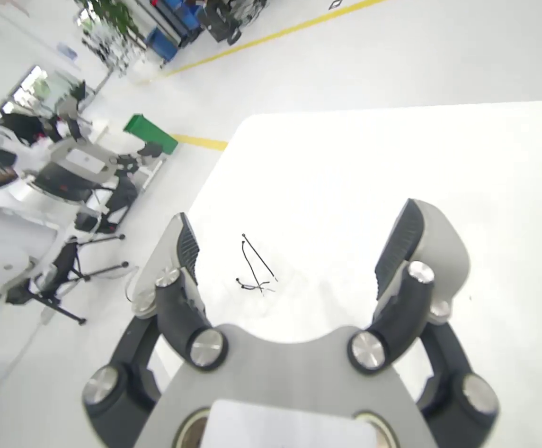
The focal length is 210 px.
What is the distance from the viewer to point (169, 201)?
7.180 feet

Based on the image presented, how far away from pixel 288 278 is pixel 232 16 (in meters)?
4.060

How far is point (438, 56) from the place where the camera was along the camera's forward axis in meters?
0.981

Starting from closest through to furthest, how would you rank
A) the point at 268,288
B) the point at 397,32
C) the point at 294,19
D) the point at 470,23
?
the point at 268,288, the point at 470,23, the point at 397,32, the point at 294,19

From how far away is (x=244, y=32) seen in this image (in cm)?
278.9

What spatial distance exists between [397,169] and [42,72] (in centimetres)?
677.6

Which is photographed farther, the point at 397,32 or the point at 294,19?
the point at 294,19

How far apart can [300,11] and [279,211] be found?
9.442 ft

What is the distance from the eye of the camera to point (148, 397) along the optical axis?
74 millimetres

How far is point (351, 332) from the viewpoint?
63mm

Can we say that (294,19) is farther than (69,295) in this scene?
No

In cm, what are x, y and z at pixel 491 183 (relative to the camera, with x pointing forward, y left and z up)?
(22.1, -25.9, 4.8)

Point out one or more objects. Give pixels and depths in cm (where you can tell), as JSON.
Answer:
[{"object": "worktop", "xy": [357, 155], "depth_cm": 33.9}, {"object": "zip tie", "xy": [252, 268]}]

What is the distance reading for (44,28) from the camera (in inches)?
153.46

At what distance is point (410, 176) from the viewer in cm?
27.8

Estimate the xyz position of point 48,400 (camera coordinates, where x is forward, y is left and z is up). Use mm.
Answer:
(2154, 1881, -1477)

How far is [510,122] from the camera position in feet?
0.730

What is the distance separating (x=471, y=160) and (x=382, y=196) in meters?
0.113
